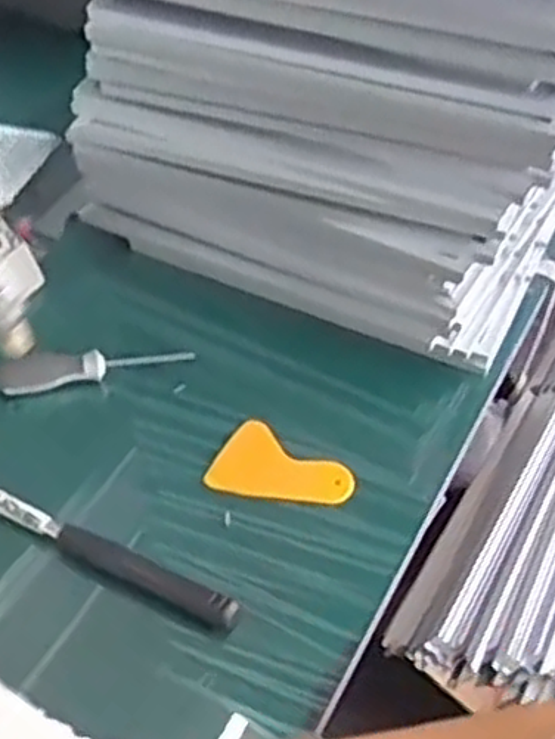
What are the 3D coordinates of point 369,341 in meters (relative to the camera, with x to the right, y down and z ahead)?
(0.078, -0.022, 0.811)

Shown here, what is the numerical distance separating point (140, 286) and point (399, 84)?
1.083ft

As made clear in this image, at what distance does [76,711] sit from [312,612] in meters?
0.361

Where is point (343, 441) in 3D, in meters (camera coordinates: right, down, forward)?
(0.061, 0.069, 0.887)

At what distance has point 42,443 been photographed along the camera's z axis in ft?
3.432

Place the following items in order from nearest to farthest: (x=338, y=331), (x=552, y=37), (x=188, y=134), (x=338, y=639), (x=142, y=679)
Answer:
(x=552, y=37) < (x=188, y=134) < (x=338, y=331) < (x=338, y=639) < (x=142, y=679)

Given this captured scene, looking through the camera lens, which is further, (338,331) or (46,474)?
(46,474)

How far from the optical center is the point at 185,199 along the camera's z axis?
77.7 centimetres

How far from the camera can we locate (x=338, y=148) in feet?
2.273

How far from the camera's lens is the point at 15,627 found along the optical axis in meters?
1.175

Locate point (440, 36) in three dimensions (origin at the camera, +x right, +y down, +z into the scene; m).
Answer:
(0.102, -0.206, 0.620)

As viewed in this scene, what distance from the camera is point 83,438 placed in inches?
40.96

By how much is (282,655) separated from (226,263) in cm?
55.2

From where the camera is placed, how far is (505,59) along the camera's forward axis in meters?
0.616

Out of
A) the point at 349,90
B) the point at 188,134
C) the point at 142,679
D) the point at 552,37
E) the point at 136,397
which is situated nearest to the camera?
the point at 552,37

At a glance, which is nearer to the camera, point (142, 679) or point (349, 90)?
point (349, 90)

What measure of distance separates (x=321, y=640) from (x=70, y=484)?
34.9 centimetres

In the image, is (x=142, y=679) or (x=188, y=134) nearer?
(x=188, y=134)

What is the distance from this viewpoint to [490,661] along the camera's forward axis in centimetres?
76.2

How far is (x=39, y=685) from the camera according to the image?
1183 millimetres

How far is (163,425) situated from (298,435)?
6.32 inches

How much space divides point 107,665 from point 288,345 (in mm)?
591

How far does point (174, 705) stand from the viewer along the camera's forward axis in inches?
48.10
